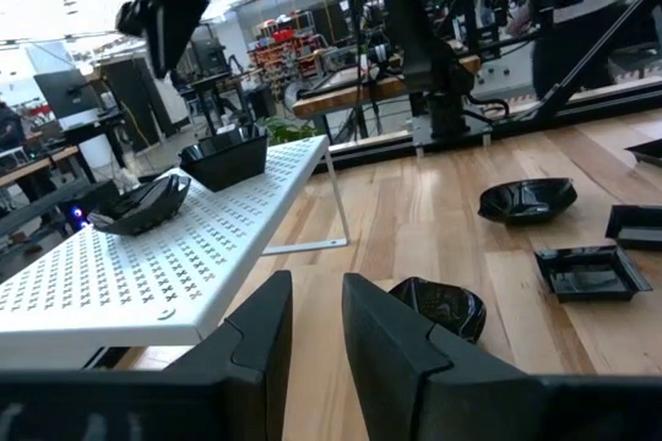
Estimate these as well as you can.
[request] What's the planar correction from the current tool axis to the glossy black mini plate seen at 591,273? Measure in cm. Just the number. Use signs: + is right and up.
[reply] [+23.5, -9.1]
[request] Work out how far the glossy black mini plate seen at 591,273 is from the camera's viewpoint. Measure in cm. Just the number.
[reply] 31.7
